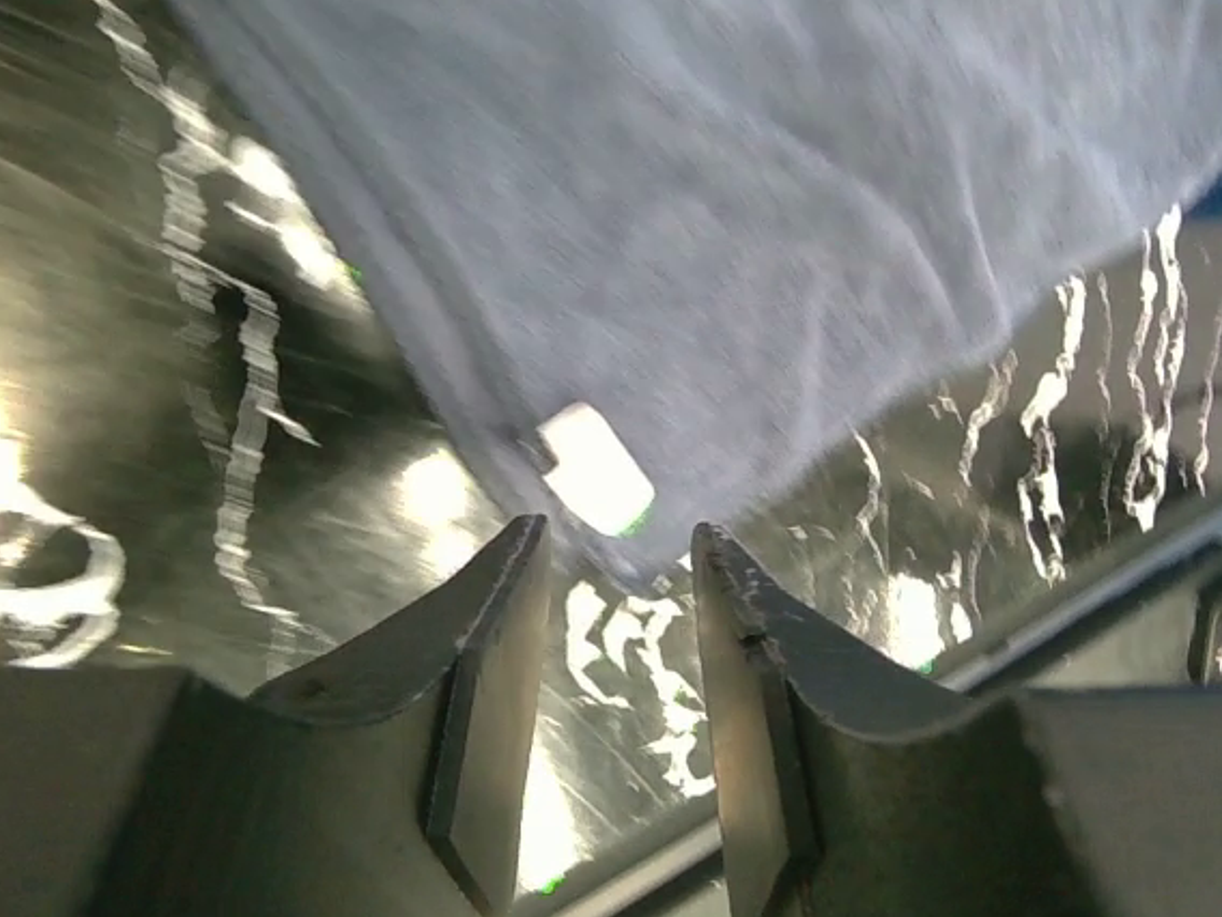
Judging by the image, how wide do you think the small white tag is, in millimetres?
19 mm
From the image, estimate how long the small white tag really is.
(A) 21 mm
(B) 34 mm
B
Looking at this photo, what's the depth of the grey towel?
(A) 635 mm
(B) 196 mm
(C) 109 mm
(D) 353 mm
B
